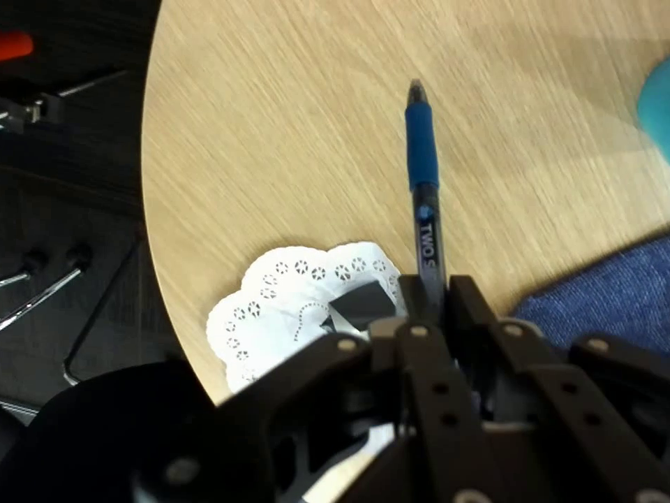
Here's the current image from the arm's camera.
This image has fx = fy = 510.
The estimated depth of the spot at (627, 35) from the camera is 30.5 centimetres.
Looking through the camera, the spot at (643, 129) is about 33.1 centimetres away.
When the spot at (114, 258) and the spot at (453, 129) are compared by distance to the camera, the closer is the spot at (453, 129).
